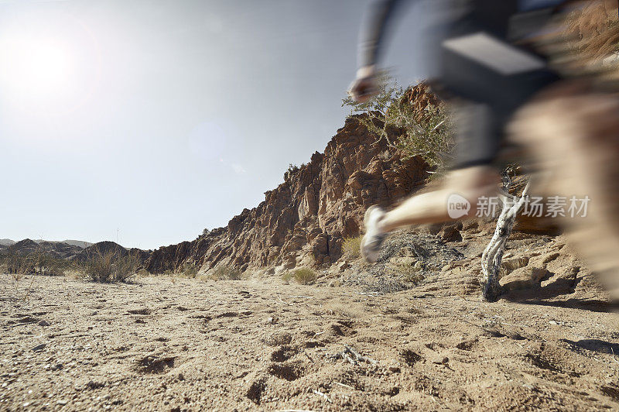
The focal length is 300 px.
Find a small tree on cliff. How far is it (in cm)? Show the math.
Pixel: (435, 149)
Opposite edges: (379, 80), (500, 293)
Span in pixels = √((500 - 379)² + (293 - 80)²) = 245 px
Physical span ≈ 303.0 cm
Depth = focal length × physical span / span in pixels = 300 × 303.0 / 245 = 371.0 cm
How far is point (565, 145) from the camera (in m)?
1.083
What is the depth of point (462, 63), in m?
1.236
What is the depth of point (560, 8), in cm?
121.1
